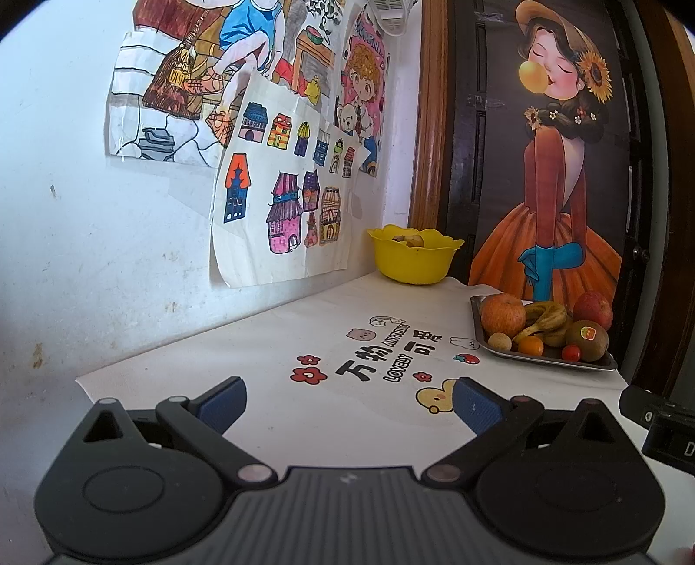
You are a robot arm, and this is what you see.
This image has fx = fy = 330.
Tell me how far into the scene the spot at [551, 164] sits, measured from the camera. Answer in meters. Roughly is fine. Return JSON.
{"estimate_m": 0.87}
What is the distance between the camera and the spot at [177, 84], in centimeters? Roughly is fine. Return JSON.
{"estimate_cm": 22}
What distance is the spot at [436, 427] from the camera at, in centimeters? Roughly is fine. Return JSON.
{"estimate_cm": 22}
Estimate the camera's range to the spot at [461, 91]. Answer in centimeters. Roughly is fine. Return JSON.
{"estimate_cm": 88}
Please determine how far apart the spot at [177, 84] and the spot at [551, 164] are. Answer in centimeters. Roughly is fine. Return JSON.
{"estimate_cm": 110}
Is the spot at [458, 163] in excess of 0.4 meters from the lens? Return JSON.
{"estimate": true}
